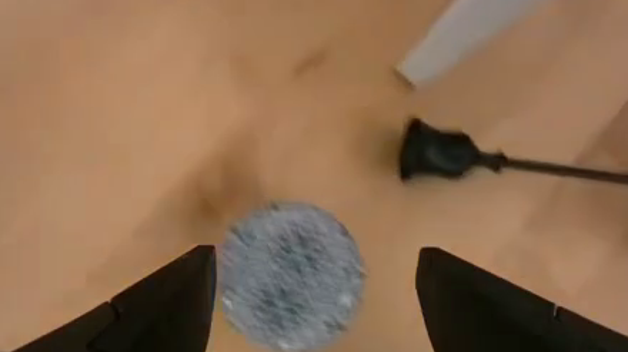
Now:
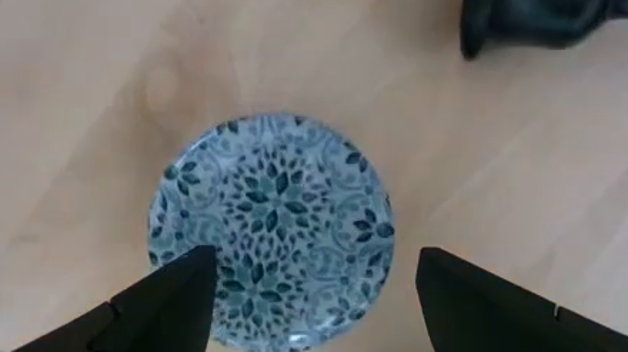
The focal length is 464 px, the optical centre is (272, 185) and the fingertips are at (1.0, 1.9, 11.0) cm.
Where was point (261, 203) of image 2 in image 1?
[289, 253]
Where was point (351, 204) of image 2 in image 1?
[341, 257]
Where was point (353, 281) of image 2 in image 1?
[340, 305]
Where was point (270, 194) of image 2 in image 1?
[294, 248]
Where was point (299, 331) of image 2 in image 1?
[304, 335]
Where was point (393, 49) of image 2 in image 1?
[361, 172]
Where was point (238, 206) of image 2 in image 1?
[275, 254]
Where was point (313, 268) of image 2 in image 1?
[318, 295]
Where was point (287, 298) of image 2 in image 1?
[301, 313]
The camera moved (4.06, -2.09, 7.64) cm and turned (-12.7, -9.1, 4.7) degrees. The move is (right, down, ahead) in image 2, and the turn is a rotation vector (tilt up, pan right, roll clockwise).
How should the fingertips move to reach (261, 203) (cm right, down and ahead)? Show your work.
In image 1: (289, 253)
Lens distortion: small
Corrected for the turn = (289, 253) rotated by (12.7, 9.1, -4.7) degrees = (365, 145)
Disparity in x = 365 - 261 = 104 px
Pixels from centre = 365 - 272 = 93 px
Depth = (focal length * move right - pixels from centre * move ahead) / disparity = (464 * 4.06 - 93 * 7.64) / 104 = (1883.84 - 710.52) / 104 = 1173.32 / 104 = 11.3 cm
Right of the camera = (x - centre x) * depth / focal length = (261 - 272) * 11.3 / 464 = -0.3 cm
Down from the camera = (y - centre y) * depth / focal length = (203 - 185) * 11.3 / 464 = 0.4 cm
Offset = (right, down, depth) - fingertips = (-0.3, 0.4, 11.3) - (1.0, 1.9, 11.0) = (-1.3, -1.5, 0.3) cm
Between the fingers? maybe
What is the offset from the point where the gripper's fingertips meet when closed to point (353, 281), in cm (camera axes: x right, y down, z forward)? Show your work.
In image 1: (340, 305)
Lens distortion: small
Corrected for the turn = (340, 305) rotated by (12.7, 9.1, -4.7) degrees = (420, 193)
Disparity in y = 193 - 281 = -88 px
Pixels from centre = 193 - 185 = 8 px
Depth = (focal length * move down - pixels from centre * move ahead) / disparity = (464 * (-2.09) - 8 * 7.64) / (-88) = (-969.76 - 61.12) / (-88) = -1030.88 / (-88) = 11.7 cm
Right of the camera = (x - centre x) * depth / focal length = (353 - 272) * 11.7 / 464 = 2.0 cm
Down from the camera = (y - centre y) * depth / focal length = (281 - 185) * 11.7 / 464 = 2.4 cm
Offset = (right, down, depth) - fingertips = (2.0, 2.4, 11.7) - (1.0, 1.9, 11.0) = (1.0, 0.5, 0.7) cm
Between the fingers? maybe
